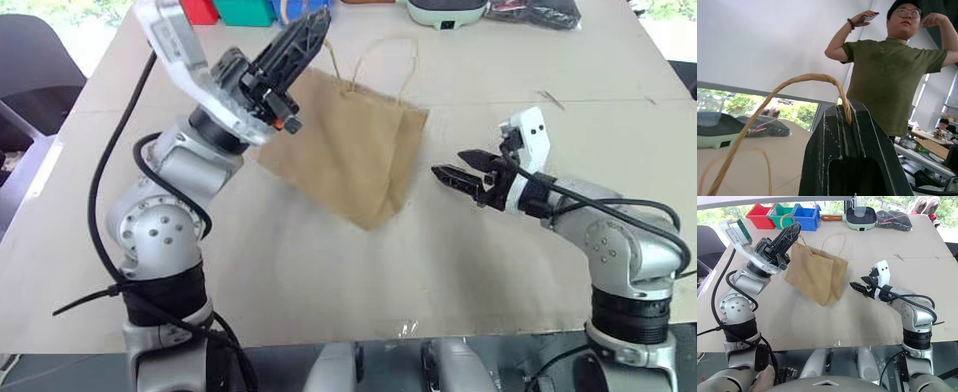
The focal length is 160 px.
Query: How far does the olive green T-shirt at [892, 73] lie from the point of view of this shot?
(A) 90 cm (B) 47 cm (C) 171 cm
Result: A
Query: Looking at this photo, is the spot at [916, 75] or the spot at [721, 115] farther from where the picture was taken?
(A) the spot at [721, 115] (B) the spot at [916, 75]
Result: B
Query: Is the spot at [726, 139] more distant from the camera than 20 cm?
(A) Yes (B) No
Result: A
Query: What's the range from the camera to the spot at [906, 103]?
(A) 167 cm (B) 52 cm (C) 93 cm (D) 29 cm
Result: C
Query: Checking: how far is the spot at [871, 73] from my camera right now?
(A) 94 cm (B) 20 cm (C) 203 cm (D) 44 cm
Result: A
Query: Does the spot at [886, 91] fall at a range of less than 200 cm from the camera?
(A) Yes (B) No
Result: A
